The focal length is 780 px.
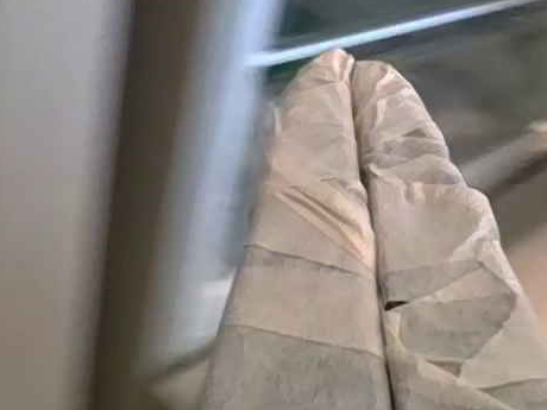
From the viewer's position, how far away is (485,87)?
721 mm

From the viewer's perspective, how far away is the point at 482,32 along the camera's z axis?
0.656 m

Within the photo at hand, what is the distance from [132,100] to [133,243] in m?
0.092

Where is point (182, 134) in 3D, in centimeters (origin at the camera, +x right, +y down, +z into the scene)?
(-4.8, -3.7, 40.7)

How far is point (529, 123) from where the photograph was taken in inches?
31.98

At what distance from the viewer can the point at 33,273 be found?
41.4 centimetres

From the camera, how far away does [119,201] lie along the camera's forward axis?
44.5 cm

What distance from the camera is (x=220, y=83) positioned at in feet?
1.339

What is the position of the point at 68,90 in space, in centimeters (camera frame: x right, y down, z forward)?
(-9.6, -5.4, 36.4)

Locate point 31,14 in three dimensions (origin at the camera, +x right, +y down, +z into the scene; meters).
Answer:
(-0.104, -0.082, 0.329)

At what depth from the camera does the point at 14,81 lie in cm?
34.2

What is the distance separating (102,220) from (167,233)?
0.123ft

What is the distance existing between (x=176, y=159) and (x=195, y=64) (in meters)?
0.058

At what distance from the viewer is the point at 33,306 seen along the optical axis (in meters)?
0.427

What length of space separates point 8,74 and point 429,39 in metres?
0.362

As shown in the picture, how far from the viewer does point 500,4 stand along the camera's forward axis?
649 millimetres
